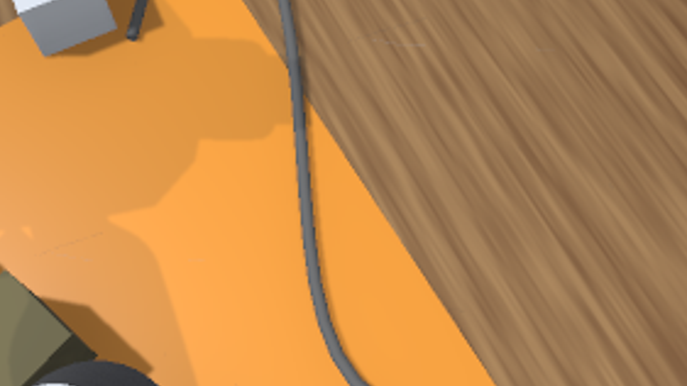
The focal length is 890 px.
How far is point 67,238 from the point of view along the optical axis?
367 mm

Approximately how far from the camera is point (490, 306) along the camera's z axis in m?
0.358

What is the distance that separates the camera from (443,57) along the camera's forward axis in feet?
1.314

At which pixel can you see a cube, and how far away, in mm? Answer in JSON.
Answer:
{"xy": [8, 343], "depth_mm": 313}

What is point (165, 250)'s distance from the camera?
366 mm

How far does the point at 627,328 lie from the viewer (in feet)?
1.166

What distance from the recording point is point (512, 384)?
347mm

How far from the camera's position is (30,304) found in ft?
1.045
